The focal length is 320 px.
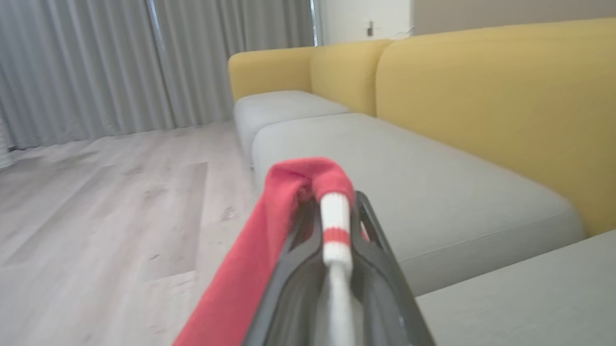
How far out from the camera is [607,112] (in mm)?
555

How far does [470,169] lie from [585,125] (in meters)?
0.239

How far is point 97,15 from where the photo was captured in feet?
9.713

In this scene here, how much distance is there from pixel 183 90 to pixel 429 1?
2.569 metres

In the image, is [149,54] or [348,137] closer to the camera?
[348,137]

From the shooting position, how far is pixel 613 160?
1.829ft

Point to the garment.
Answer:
(302, 177)

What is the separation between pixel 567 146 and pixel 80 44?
3.669 meters

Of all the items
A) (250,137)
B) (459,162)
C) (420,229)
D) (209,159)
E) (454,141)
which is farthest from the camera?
(209,159)

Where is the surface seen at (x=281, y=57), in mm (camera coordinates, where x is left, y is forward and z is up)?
(205, 2577, 908)

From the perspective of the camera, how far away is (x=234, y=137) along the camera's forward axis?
2.796 meters

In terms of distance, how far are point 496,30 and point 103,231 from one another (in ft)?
5.400

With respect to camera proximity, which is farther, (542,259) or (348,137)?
(348,137)

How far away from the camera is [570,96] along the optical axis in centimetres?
62.0

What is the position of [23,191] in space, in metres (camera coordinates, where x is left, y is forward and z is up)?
(1.692, 2.004, -0.109)

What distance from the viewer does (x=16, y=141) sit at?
10.170 ft

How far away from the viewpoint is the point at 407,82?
48.94 inches

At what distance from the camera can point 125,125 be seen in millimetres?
3284
